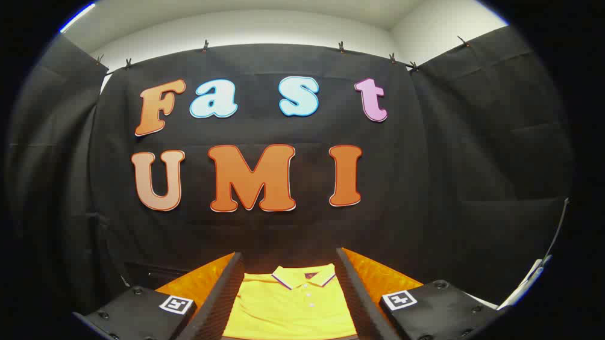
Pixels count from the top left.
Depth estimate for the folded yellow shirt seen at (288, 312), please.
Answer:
approximately 326 mm
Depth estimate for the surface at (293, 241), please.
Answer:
approximately 841 mm
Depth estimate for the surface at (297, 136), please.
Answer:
approximately 860 mm
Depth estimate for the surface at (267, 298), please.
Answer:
approximately 377 mm
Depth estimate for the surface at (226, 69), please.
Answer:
approximately 799 mm
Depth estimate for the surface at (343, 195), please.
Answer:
approximately 899 mm
